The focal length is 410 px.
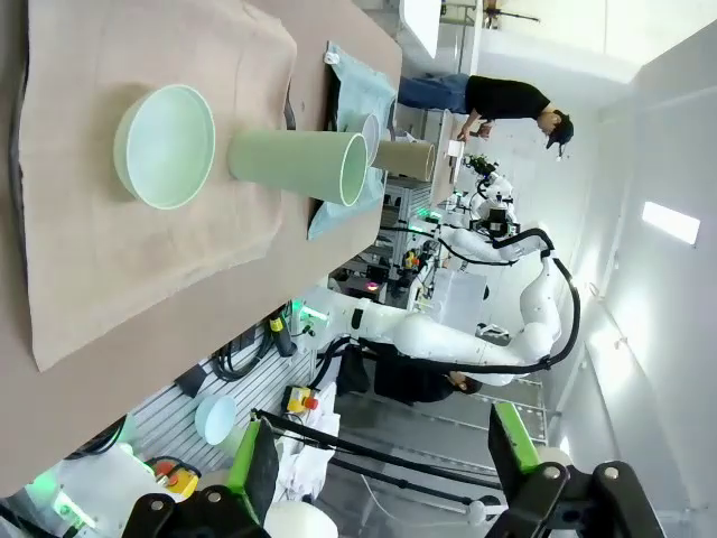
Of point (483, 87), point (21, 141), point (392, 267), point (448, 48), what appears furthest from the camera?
point (448, 48)

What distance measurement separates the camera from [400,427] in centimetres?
358.8

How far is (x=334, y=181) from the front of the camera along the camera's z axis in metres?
0.437

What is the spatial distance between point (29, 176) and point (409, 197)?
241.7 centimetres

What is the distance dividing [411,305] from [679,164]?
7.266 ft

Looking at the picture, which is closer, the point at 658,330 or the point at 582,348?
the point at 658,330

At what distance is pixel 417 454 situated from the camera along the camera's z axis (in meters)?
3.353

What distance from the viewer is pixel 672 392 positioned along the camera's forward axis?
1845 millimetres

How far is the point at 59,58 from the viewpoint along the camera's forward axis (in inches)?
8.91

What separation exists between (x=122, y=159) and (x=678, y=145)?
3231 millimetres

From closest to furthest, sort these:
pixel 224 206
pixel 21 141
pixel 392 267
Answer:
pixel 21 141
pixel 224 206
pixel 392 267

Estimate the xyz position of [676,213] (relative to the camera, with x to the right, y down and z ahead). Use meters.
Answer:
(2.180, -0.422, 2.156)

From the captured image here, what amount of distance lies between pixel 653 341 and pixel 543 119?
1.659 metres

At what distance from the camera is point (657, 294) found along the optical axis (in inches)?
91.06

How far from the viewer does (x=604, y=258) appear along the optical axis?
11.207ft

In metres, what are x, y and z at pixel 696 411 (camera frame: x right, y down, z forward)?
(1.824, 0.736, 1.548)

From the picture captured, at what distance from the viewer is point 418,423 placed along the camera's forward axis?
142.88 inches

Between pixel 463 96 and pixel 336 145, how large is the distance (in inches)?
80.50

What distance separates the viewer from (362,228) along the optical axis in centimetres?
110.1

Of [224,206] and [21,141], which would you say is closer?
[21,141]

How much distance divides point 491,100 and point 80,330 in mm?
2313

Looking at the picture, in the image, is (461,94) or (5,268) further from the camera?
(461,94)

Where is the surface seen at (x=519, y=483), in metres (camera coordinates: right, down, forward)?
(0.043, 0.055, 0.092)
